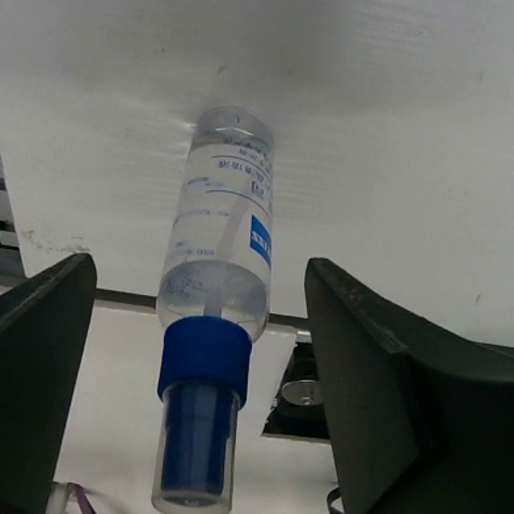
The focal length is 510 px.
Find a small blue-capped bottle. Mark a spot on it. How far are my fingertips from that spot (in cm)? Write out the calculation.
Where the fingertips would meet: at (199, 267), depth ~ 14.9 cm
Small blue-capped bottle: at (214, 311), depth ~ 13.1 cm
Ahead = object depth - fingertip depth = 13.1 - 14.9 = -1.8 cm
Right of the fingertips ~ 0.4 cm
Down from the fingertips ~ 0.9 cm
Distance = sqrt(ahead**2 + right**2 + down**2) = sqrt((-1.8)**2 + 0.4**2 + 0.9**2) = 2.1 cm
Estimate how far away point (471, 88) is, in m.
0.177
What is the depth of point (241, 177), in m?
0.168
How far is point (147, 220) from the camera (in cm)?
23.6
